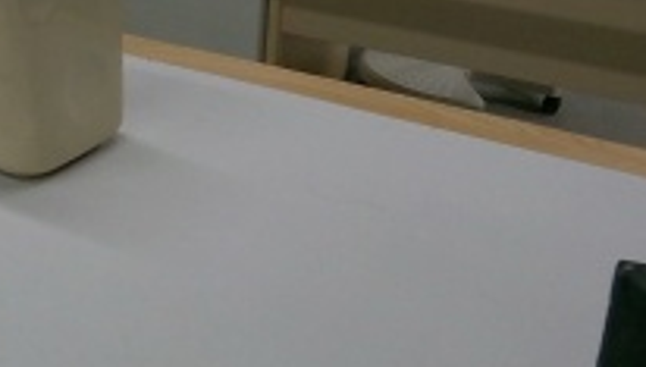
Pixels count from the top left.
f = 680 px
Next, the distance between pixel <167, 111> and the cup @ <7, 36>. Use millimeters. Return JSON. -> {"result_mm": 135}
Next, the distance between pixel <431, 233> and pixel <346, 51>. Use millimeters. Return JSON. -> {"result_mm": 1815}
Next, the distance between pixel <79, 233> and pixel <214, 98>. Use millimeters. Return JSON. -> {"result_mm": 166}
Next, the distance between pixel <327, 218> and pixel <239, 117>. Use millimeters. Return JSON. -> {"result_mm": 117}
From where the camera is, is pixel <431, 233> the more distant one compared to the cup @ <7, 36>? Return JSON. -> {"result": true}
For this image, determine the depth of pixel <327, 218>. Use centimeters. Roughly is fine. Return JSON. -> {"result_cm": 31}
